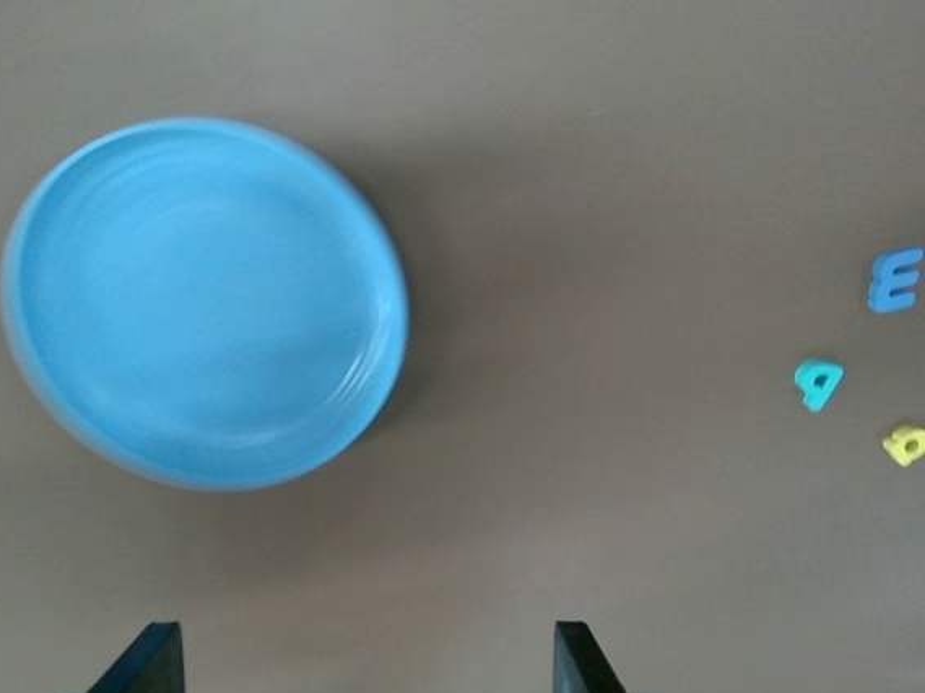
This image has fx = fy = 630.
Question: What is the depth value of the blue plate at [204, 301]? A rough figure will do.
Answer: ~335 millimetres

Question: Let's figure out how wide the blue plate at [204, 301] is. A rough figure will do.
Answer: ~200 millimetres

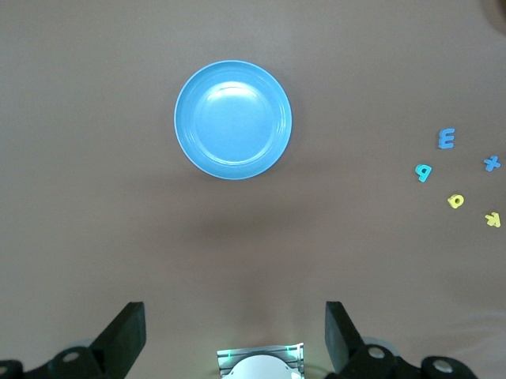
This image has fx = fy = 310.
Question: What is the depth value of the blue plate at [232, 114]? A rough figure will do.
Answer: ~528 millimetres

